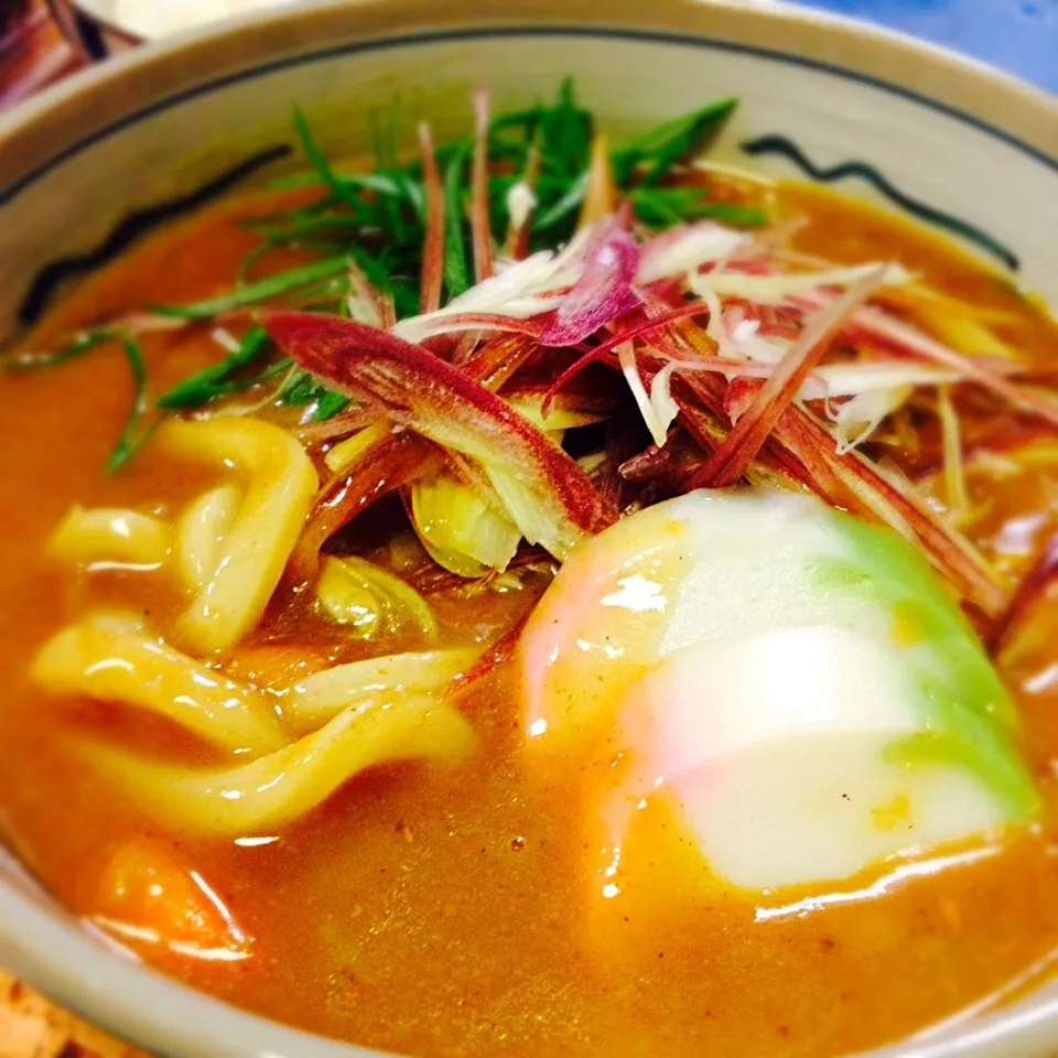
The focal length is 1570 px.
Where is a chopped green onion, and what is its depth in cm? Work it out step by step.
Location: (258, 290)
Edge pixels: (152, 310), (346, 263)
Span in pixels = sqrt((346 - 152)**2 + (310 - 263)**2) = 200 px
Real span ~ 3.0 cm
Distance from the camera = focal length * real span / span in pixels = 1570 * 3.0 / 200 = 23.6 cm
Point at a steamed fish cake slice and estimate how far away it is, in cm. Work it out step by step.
Location: (768, 694)
Edge pixels: (530, 628), (1024, 769)
Span in pixels = sqrt((1024 - 530)**2 + (769 - 628)**2) = 514 px
Real span ~ 6.0 cm
Distance from the camera = focal length * real span / span in pixels = 1570 * 6.0 / 514 = 18.3 cm
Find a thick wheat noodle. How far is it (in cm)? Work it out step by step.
Location: (288, 767)
Edge pixels: (139, 803), (470, 727)
Span in pixels = sqrt((470 - 139)**2 + (803 - 727)**2) = 340 px
Real span ~ 4.0 cm
Distance from the camera = focal length * real span / span in pixels = 1570 * 4.0 / 340 = 18.5 cm
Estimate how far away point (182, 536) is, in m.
0.204
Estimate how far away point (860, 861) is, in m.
0.181
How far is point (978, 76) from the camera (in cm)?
24.0
